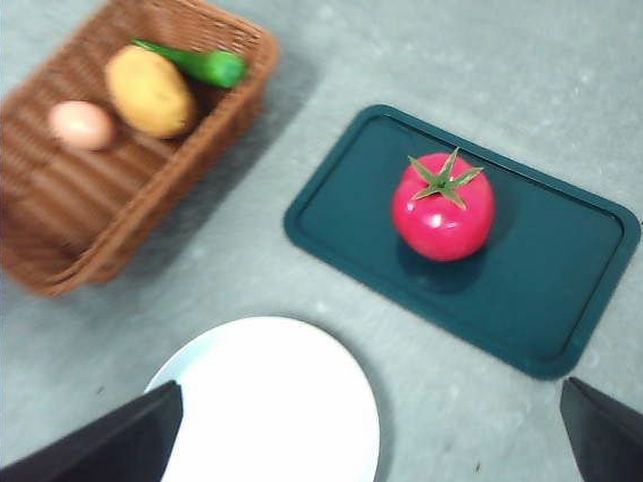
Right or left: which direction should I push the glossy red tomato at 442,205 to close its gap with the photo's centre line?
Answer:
Left
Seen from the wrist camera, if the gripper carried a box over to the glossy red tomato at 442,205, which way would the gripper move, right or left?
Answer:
Right
